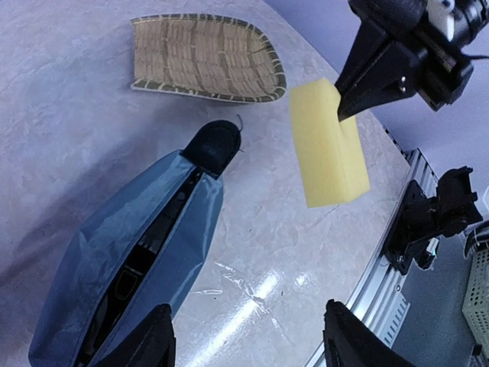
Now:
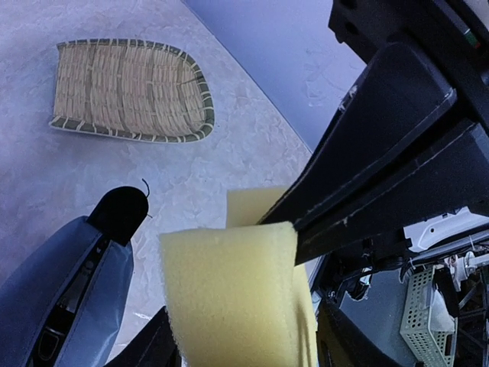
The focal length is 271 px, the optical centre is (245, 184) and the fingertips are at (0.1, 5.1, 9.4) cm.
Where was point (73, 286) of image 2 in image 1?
[161, 220]
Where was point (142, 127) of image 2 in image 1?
[219, 89]
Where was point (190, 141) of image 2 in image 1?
[266, 101]
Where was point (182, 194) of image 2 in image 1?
[259, 151]
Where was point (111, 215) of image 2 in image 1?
[204, 147]
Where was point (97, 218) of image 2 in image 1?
[192, 151]
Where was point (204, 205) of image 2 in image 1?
[280, 162]
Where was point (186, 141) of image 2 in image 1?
[262, 101]
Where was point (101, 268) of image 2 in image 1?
[192, 200]
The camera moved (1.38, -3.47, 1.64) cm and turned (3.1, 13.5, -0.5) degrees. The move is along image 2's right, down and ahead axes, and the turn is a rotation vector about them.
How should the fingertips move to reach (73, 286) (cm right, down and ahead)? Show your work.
In image 1: (161, 220)
Lens distortion: too large to triangulate
Estimated depth ≈ 13.6 cm
Right of the camera ≈ -10.6 cm
Down from the camera ≈ 6.3 cm
Offset = (right, down, depth) - fingertips = (-10.6, 6.3, 13.6) - (0.1, 5.1, 9.4) = (-10.7, 1.2, 4.2) cm
Between the fingers? no
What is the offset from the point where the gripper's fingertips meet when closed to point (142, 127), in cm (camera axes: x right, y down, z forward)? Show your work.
In image 1: (219, 89)
Lens distortion: small
Corrected for the turn = (219, 89) rotated by (-3.1, -13.5, 0.5) degrees = (154, 100)
Parallax in y = 100 - 127 = -27 px
Pixels from centre = 100 - 184 = -84 px
Depth = (focal length · move down - pixels from centre · move ahead) / parallax = (271 · (-3.47) - (-84) · 1.64) / (-27) = (-940.37 - (-137.76)) / (-27) = -802.61 / (-27) = 29.7 cm
Right of the camera ≈ -12.1 cm
Down from the camera ≈ -6.7 cm
Offset = (right, down, depth) - fingertips = (-12.1, -6.7, 29.7) - (0.1, 5.1, 9.4) = (-12.2, -11.8, 20.3) cm
Between the fingers? no
